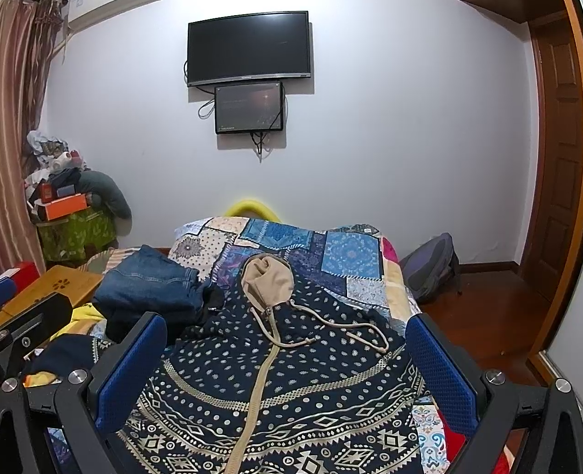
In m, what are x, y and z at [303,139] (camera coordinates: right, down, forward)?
(0.071, -0.572, 1.597)

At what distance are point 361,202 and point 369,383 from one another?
1.47 m

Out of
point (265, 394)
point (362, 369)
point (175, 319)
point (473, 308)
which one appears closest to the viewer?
point (265, 394)

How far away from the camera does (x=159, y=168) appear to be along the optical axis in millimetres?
1661

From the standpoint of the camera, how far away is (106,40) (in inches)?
52.66

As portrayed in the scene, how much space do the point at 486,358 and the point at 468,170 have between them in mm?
1216

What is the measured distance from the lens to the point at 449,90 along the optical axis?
1.45 meters

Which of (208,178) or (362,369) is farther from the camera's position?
(208,178)

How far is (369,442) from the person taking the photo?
0.25 metres

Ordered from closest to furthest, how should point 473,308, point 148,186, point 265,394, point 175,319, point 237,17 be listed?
point 265,394 → point 175,319 → point 237,17 → point 473,308 → point 148,186

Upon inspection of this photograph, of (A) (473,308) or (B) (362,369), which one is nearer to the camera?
(B) (362,369)

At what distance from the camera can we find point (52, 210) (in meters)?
1.19

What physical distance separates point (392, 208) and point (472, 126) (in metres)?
0.83

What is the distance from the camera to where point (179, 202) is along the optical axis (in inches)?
68.38

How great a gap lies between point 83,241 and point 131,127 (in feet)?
2.63

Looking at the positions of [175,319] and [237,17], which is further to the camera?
[237,17]

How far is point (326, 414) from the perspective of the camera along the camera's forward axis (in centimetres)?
28.3

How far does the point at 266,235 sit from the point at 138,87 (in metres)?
1.41

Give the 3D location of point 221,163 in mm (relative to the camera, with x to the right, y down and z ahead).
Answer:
(-429, -448, 1655)

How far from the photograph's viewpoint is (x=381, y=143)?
1594 millimetres

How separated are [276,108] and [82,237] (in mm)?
1395

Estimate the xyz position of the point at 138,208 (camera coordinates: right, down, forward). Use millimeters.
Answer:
(-1054, -196, 1747)

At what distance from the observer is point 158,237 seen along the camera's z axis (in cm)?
181.7
